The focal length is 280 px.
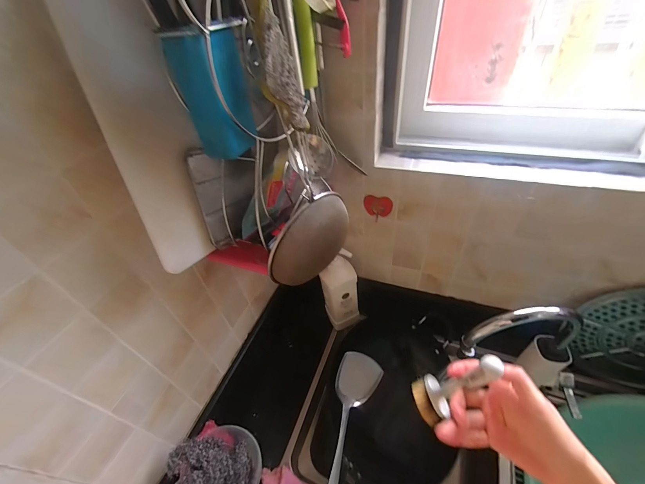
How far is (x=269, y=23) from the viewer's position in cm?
27.6

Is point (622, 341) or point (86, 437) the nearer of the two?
point (86, 437)

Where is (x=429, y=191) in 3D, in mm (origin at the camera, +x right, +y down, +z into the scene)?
(215, -102, 566)

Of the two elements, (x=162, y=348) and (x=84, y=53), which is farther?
(x=162, y=348)

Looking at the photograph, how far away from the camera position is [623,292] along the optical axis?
55.4 cm

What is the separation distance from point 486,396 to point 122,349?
0.483m

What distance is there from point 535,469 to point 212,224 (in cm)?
46.8

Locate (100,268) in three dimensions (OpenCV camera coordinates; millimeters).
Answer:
(-277, 33, 353)

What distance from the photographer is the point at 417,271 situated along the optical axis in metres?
0.721

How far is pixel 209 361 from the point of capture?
1.927ft

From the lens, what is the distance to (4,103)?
9.72 inches

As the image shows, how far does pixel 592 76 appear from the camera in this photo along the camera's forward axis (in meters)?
0.702

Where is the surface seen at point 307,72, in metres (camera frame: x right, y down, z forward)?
(-0.021, -0.233, 0.390)

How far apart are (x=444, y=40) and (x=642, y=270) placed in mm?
632

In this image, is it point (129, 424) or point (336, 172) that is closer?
point (129, 424)

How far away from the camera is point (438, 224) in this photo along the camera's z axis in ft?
1.988

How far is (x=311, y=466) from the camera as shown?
62.8 centimetres

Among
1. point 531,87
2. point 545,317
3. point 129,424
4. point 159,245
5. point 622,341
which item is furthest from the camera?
point 531,87

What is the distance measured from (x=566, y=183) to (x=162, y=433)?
0.814m

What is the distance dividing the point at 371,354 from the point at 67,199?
0.707m

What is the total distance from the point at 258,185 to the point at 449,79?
0.624 meters

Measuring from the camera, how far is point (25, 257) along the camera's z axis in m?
0.280

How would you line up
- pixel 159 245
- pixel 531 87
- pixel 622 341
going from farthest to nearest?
pixel 531 87 → pixel 622 341 → pixel 159 245
